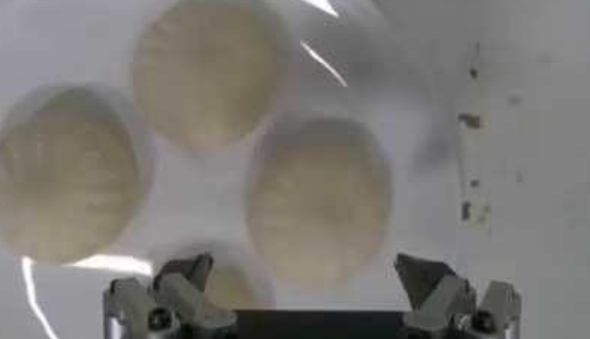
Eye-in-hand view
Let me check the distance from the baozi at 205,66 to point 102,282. Just about 13.8cm.
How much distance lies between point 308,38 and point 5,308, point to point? About 23.0cm apart.
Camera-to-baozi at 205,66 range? It's 28.0cm away.
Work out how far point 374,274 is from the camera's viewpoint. Estimated at 29.8cm.
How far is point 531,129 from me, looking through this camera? The depth is 32.0cm.
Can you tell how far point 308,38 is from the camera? Approximately 28.3cm.
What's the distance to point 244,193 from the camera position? Roughly 29.2cm from the viewpoint.
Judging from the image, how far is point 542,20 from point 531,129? That's roughly 7.0cm.
